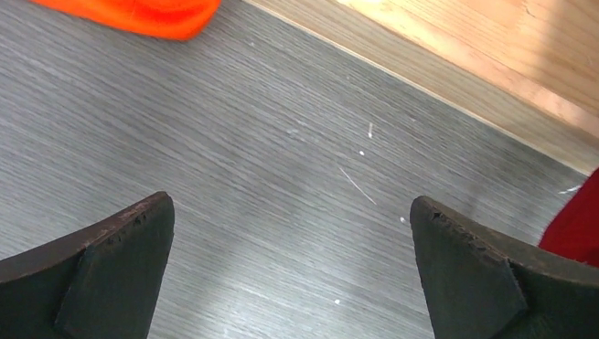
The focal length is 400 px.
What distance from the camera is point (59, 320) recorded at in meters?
0.074

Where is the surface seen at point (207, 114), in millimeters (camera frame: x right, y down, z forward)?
(-58, -35, 250)

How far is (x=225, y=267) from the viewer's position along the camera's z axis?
0.248 metres

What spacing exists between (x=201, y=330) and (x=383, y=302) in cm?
12.2

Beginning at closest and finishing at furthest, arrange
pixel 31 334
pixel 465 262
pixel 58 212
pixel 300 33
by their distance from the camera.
pixel 31 334 < pixel 465 262 < pixel 58 212 < pixel 300 33

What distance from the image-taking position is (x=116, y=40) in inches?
9.34

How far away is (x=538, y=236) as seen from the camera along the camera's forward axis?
0.314 m

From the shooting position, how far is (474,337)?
92mm

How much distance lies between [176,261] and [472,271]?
19.0cm

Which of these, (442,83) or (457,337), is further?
(442,83)

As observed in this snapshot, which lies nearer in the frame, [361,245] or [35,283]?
[35,283]

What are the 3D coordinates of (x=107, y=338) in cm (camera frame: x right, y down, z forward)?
(-4.5, 4.0, 9.3)

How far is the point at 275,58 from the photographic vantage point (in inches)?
10.39

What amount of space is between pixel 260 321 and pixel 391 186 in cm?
12.7

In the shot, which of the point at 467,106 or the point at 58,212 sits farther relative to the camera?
the point at 467,106

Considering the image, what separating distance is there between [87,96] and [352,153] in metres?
0.171

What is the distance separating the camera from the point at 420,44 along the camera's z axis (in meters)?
0.238

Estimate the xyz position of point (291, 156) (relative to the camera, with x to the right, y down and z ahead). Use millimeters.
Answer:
(-5, -9, 263)

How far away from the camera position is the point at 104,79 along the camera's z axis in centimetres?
23.5

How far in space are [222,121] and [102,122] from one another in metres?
0.071

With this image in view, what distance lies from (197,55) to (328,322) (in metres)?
0.194

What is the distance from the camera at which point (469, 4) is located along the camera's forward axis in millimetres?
304

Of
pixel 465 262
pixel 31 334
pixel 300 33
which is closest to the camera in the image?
pixel 31 334
